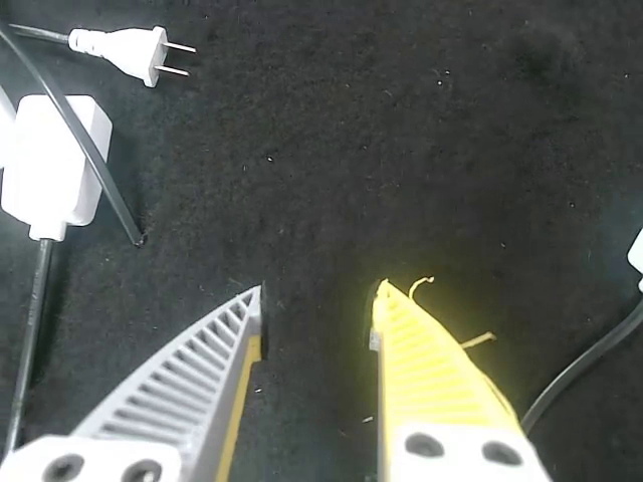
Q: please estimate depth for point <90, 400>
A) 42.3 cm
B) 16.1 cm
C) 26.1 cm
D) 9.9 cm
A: B) 16.1 cm
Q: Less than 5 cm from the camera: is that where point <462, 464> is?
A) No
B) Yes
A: A) No
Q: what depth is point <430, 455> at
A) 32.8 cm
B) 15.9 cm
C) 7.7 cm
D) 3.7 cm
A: C) 7.7 cm
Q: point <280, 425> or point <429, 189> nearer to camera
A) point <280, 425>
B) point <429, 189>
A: A) point <280, 425>
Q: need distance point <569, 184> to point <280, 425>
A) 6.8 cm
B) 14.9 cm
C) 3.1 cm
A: B) 14.9 cm
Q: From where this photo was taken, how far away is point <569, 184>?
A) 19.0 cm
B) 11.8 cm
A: A) 19.0 cm
